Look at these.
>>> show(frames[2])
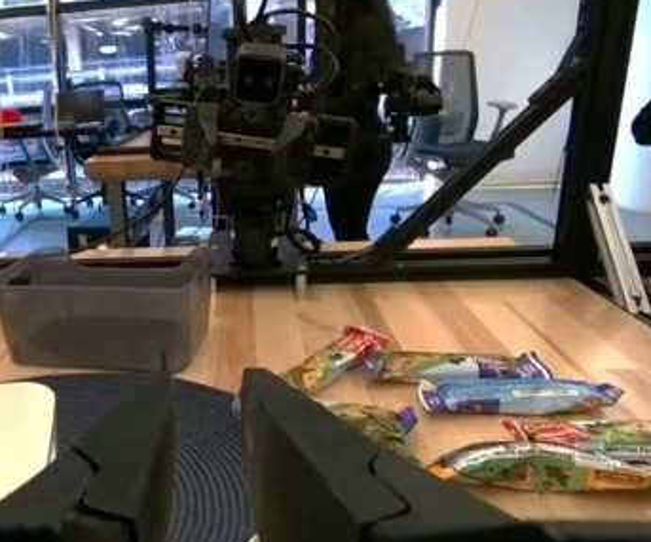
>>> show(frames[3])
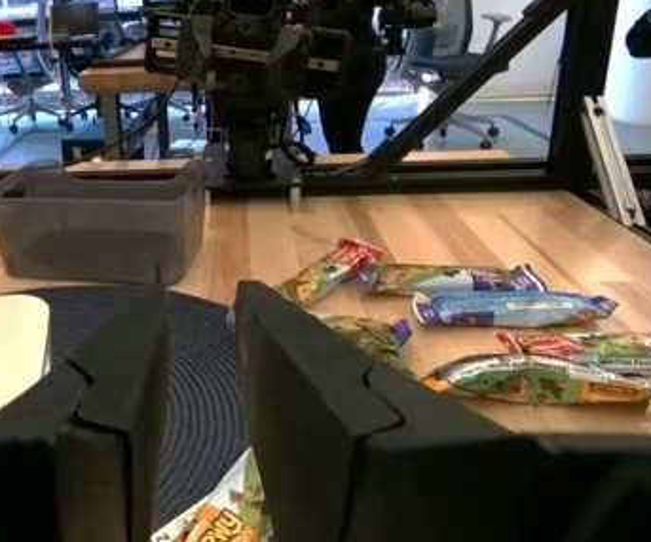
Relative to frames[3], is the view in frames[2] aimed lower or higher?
higher

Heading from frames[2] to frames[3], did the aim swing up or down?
down

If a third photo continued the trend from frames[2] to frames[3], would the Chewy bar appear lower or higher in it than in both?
higher

